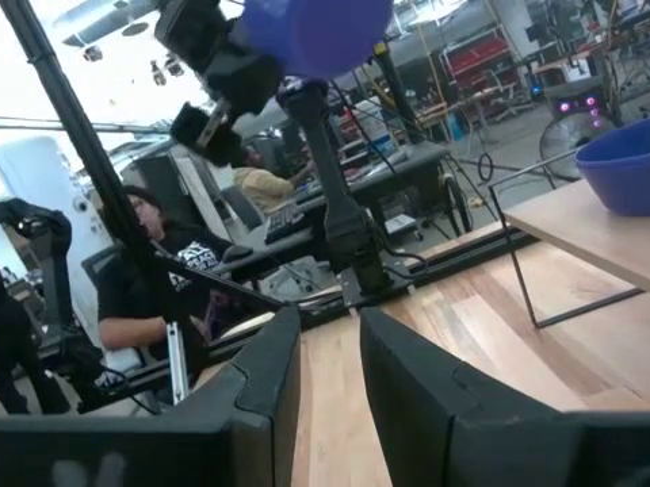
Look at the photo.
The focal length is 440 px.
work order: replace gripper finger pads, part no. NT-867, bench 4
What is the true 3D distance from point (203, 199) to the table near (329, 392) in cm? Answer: 389 centimetres
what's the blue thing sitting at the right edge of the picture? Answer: a bowl
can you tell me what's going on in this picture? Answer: it's a tilted view over a gripper's black fingers in a cluttered lab, with robot arms, a wooden work surface and people sitting in the background.
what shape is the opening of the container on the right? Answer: round
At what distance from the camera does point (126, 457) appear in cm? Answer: 4 centimetres
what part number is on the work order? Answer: the part number is NT-867.
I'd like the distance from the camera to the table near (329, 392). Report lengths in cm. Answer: 57 centimetres
